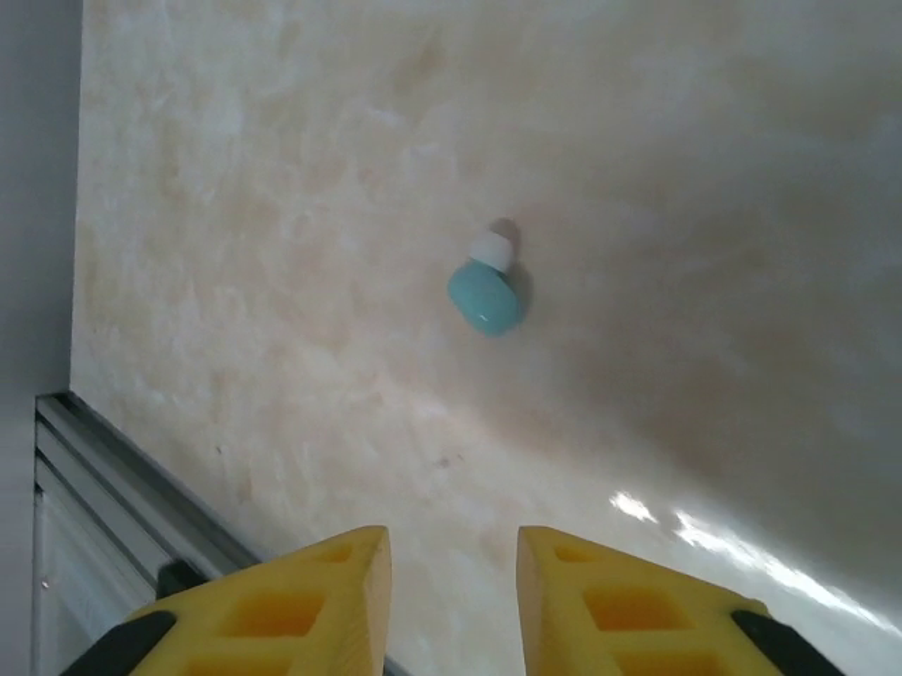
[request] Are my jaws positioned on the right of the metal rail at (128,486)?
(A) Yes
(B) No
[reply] (A) Yes
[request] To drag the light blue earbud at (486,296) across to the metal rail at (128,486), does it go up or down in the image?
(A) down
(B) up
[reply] (A) down
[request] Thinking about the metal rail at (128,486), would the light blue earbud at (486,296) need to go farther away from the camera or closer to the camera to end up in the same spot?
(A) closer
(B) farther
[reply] (B) farther
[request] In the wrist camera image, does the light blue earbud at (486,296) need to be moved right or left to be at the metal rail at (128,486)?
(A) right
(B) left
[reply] (B) left
